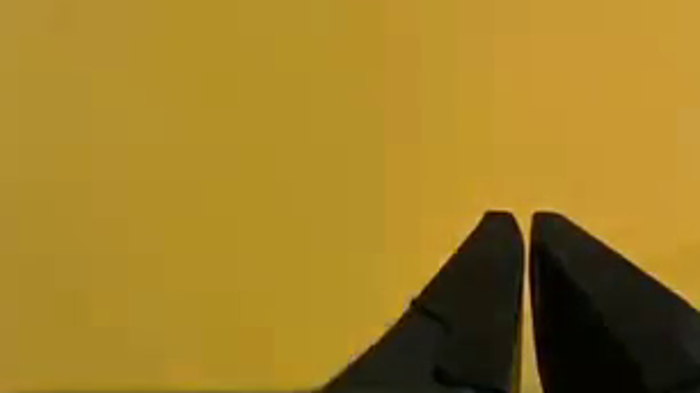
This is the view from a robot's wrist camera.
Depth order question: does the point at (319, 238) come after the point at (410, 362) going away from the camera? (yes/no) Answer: Yes.
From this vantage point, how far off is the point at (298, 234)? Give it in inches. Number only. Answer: 9.6
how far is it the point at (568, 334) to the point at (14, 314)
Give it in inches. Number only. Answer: 6.9
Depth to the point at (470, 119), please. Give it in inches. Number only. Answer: 10.7
